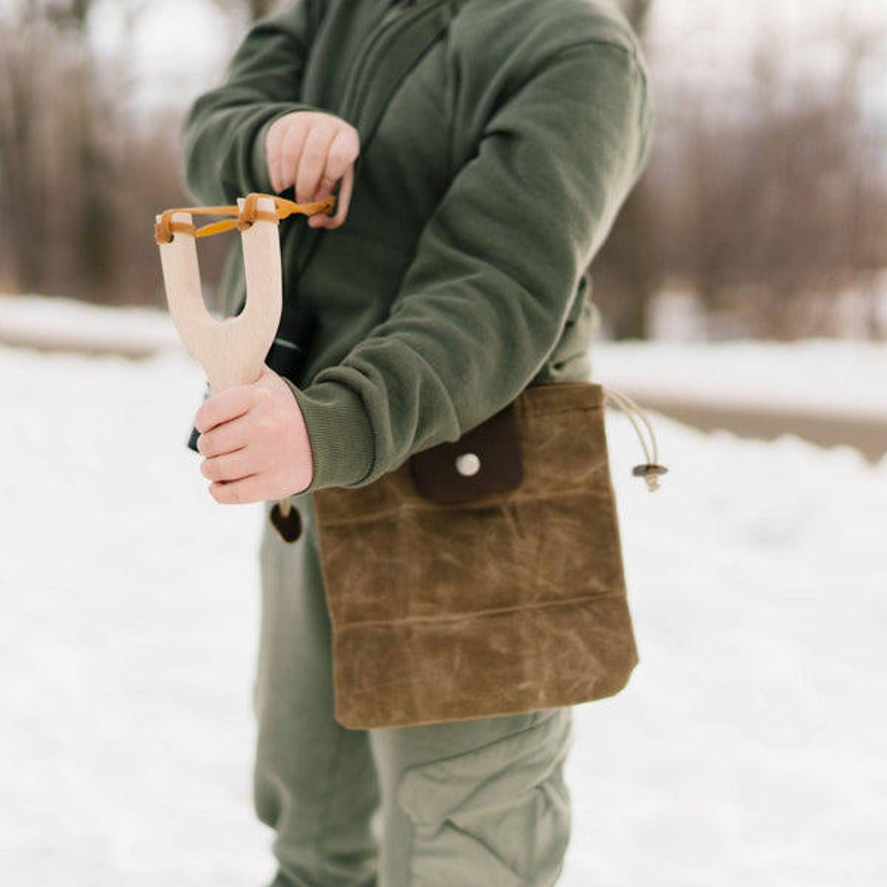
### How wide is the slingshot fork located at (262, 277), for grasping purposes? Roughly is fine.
I'd estimate 0.07 m.

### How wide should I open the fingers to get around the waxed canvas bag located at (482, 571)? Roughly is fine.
It measures about 0.23 m.

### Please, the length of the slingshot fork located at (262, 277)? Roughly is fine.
About 0.18 m, I think.

